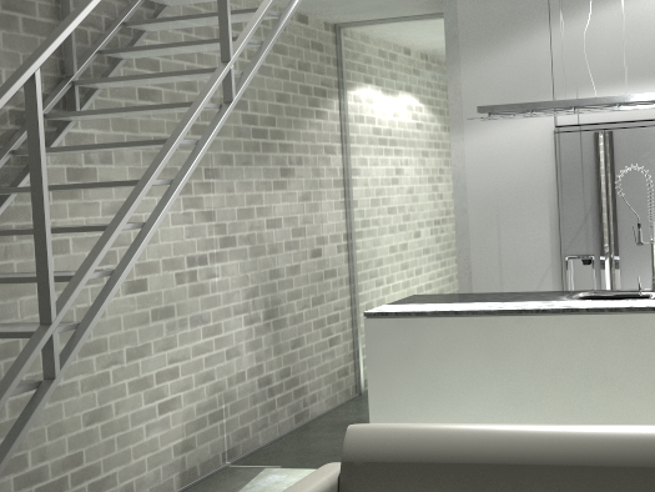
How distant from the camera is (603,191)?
24.4ft

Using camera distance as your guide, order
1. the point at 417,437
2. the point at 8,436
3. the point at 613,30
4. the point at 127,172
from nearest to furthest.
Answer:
the point at 8,436 < the point at 417,437 < the point at 127,172 < the point at 613,30

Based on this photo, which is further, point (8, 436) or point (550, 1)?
point (550, 1)

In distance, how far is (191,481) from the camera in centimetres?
660

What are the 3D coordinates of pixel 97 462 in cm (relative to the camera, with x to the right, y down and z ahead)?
(-115, 109, 576)

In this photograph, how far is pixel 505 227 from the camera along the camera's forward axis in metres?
7.78

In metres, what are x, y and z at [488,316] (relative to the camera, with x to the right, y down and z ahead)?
(0.87, 0.38, 5.91)

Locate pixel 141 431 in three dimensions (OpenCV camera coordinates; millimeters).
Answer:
(-994, 999, 6137)

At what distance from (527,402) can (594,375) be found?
1.31 ft

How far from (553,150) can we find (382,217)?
67.8 inches

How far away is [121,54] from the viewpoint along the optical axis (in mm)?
5790

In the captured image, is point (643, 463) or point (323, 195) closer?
point (643, 463)

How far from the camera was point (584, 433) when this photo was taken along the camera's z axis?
13.5 ft

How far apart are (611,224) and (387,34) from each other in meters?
2.47

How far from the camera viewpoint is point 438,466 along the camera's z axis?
14.0ft

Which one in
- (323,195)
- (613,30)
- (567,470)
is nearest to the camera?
(567,470)

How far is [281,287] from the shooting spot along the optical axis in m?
7.79

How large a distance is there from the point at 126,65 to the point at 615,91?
3312 millimetres

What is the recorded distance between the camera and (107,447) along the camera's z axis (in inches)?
230

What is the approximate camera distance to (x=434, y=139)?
8.61 metres

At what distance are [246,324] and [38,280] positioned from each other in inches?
133

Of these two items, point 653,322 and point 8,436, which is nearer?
point 8,436

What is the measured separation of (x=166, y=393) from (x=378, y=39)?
3.65 meters
